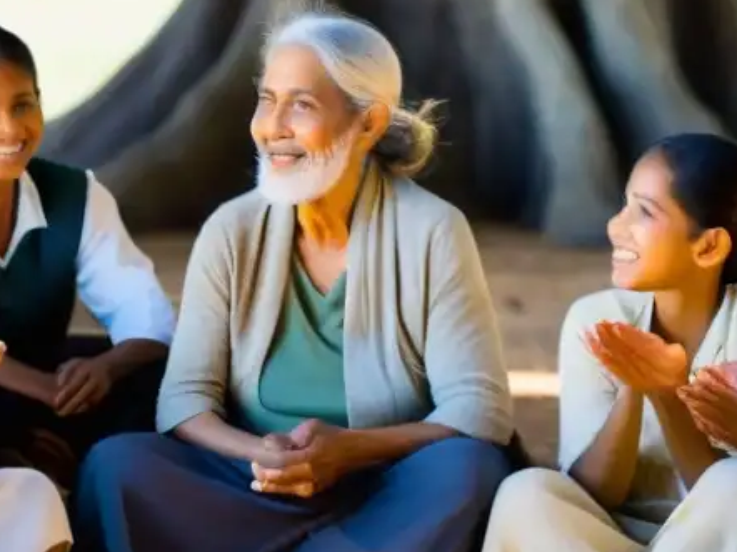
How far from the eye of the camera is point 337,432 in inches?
193

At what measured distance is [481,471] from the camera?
16.0 ft

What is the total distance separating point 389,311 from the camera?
5.11 m

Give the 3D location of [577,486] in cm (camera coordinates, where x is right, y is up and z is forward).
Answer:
(40, -41, 477)

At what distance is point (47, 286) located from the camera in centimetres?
547

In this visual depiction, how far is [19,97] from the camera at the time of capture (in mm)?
5252

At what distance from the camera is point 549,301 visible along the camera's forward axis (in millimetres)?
9158

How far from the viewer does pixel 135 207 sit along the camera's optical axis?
33.6 feet

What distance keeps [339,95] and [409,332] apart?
519mm

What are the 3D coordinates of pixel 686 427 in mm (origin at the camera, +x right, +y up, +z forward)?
(598, -286, 4650)

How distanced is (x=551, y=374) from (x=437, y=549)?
122 inches

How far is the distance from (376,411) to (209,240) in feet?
1.65

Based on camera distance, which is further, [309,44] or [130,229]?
[130,229]

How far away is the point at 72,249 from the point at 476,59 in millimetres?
5544

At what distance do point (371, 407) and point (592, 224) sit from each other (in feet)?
17.2

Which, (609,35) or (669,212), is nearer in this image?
(669,212)

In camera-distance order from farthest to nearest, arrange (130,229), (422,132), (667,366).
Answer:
(130,229), (422,132), (667,366)

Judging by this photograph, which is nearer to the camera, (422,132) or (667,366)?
(667,366)

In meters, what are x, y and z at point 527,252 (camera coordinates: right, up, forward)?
(0.66, 0.10, 10.23)

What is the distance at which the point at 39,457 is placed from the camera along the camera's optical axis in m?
5.42

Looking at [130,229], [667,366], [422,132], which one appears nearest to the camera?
[667,366]

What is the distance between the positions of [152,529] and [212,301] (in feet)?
1.67

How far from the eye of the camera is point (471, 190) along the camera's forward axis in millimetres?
11088
